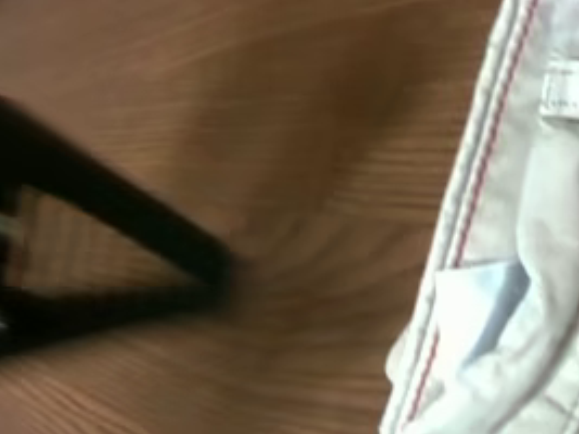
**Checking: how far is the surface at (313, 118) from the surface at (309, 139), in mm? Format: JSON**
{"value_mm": 10}

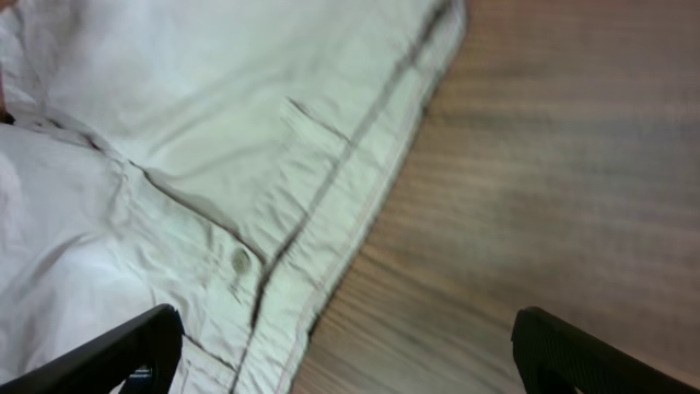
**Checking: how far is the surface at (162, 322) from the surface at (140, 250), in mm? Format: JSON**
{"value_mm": 268}

